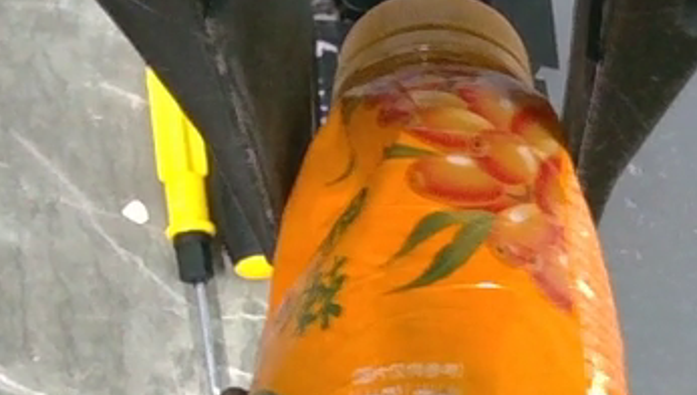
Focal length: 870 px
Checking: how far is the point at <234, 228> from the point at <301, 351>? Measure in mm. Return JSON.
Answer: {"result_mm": 239}
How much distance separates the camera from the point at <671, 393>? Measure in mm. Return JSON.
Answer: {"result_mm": 380}
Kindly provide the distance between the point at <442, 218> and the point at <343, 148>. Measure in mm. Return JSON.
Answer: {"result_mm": 29}
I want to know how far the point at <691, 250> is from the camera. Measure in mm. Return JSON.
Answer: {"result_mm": 414}
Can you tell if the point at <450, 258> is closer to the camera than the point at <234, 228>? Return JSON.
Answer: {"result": true}
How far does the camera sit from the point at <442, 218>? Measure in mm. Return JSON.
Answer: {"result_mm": 118}
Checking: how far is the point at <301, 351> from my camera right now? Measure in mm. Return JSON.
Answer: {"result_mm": 116}
